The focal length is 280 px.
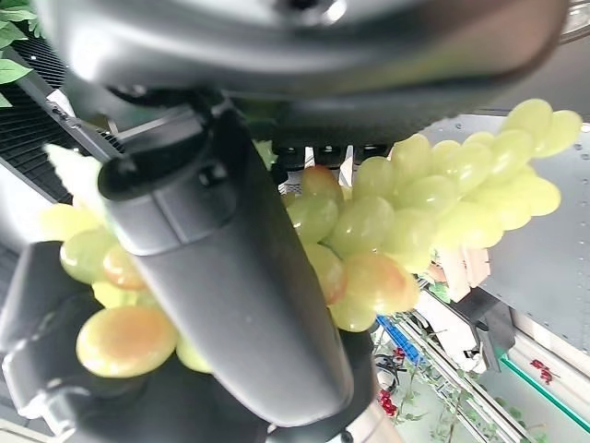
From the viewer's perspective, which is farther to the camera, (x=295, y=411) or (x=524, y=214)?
(x=524, y=214)

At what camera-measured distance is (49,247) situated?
0.096m

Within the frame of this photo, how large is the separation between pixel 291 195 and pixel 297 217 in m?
0.013

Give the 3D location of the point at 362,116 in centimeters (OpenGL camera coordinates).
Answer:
(1.7, 2.7, -6.7)

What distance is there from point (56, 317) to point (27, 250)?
2.9cm

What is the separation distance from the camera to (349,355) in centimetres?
12.0

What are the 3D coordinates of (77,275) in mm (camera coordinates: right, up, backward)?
(-71, -15, -91)

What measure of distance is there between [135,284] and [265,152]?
0.064m

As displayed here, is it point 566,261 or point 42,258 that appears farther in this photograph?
point 566,261

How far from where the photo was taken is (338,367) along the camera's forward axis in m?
0.083

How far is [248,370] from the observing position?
0.233 feet

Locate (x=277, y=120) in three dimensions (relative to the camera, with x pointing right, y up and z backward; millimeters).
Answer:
(-4, 27, -69)

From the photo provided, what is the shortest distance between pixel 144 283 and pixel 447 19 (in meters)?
0.105

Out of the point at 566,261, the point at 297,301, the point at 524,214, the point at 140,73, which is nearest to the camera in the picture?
the point at 140,73

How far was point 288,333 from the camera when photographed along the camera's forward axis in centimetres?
7.0

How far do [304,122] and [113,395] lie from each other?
9.2 cm

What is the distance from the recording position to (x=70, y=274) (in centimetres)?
9.2

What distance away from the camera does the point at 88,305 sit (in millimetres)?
90

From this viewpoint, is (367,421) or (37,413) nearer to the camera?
(37,413)

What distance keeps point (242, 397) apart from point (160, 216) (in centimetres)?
5.5

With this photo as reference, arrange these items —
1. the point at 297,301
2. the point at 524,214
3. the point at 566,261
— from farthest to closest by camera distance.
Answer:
the point at 566,261, the point at 524,214, the point at 297,301

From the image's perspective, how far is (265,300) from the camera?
0.213ft

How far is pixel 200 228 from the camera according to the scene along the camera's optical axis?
2.16 inches
